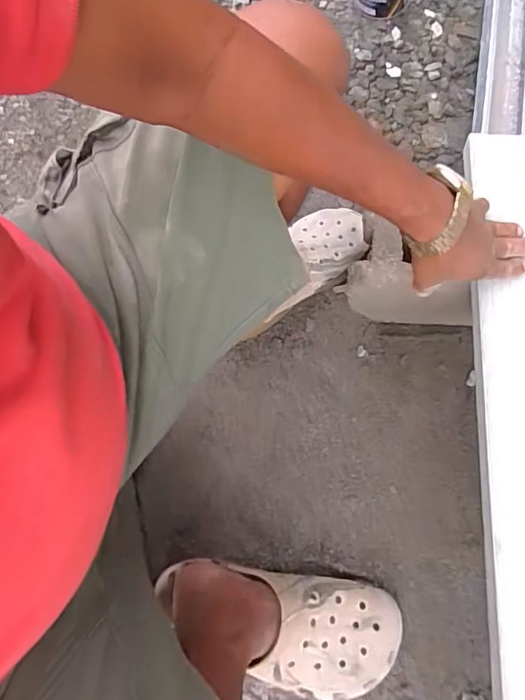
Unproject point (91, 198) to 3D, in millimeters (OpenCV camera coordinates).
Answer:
(-134, -125, 416)

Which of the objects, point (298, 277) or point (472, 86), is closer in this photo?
point (298, 277)

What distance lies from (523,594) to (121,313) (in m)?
0.417

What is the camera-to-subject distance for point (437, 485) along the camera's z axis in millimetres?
701

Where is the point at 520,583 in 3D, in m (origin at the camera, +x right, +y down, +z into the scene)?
(0.227, 0.194, 0.488)

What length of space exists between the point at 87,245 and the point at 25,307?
0.414 ft

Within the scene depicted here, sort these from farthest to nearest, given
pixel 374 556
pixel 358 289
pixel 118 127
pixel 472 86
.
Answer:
pixel 472 86 → pixel 374 556 → pixel 358 289 → pixel 118 127

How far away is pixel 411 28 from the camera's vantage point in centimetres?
84.1

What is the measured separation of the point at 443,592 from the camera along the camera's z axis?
0.701 m

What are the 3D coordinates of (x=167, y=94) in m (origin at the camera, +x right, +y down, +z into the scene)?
(-0.055, -0.148, 0.282)

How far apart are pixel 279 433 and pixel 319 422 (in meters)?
0.058

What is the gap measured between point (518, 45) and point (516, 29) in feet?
0.104

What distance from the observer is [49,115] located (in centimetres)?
92.5

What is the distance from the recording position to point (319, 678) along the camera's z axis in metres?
0.674

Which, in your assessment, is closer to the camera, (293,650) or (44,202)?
(44,202)

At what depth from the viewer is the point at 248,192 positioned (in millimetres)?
420

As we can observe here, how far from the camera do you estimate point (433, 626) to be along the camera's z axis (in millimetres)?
701

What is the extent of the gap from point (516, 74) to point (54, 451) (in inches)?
34.77

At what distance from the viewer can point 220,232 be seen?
1.424 feet

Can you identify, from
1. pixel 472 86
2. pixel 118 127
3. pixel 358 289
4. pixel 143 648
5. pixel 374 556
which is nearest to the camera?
pixel 118 127

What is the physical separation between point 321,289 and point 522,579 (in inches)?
17.34

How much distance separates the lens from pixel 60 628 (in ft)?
1.403

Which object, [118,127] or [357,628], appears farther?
[357,628]
